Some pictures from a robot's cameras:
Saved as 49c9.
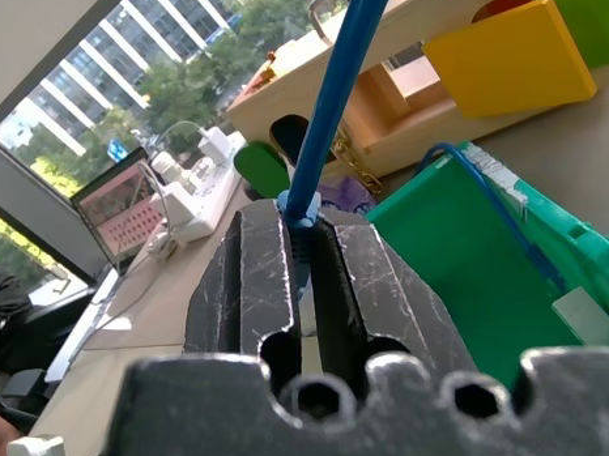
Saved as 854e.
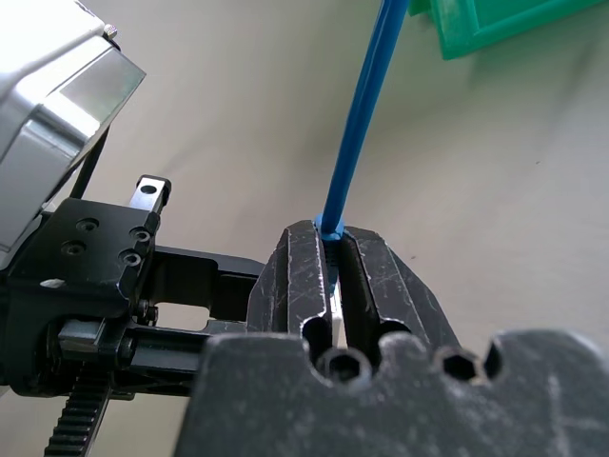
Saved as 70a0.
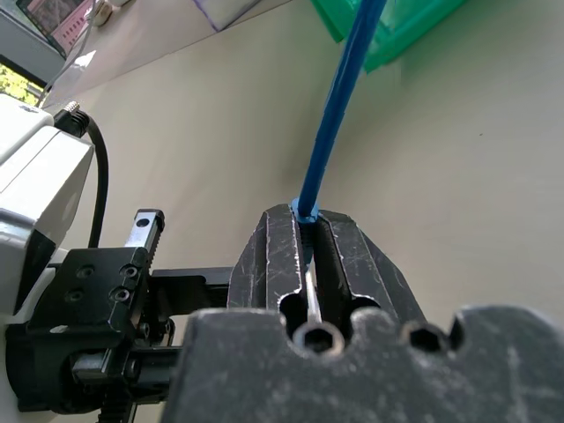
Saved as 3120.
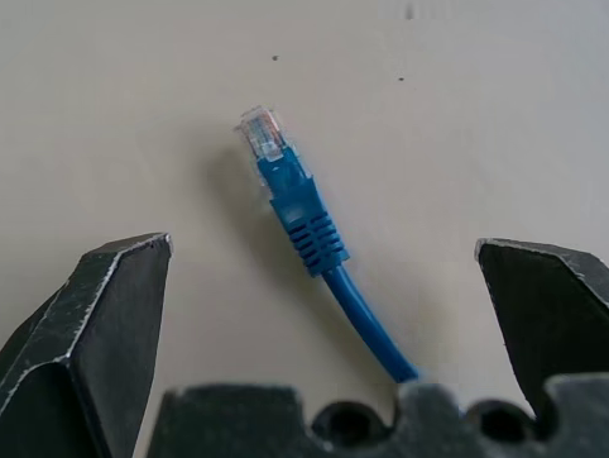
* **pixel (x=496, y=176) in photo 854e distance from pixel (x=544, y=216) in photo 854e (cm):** 2.4
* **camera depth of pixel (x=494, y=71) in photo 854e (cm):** 17.0
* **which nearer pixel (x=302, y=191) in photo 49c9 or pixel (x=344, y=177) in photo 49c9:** pixel (x=302, y=191) in photo 49c9
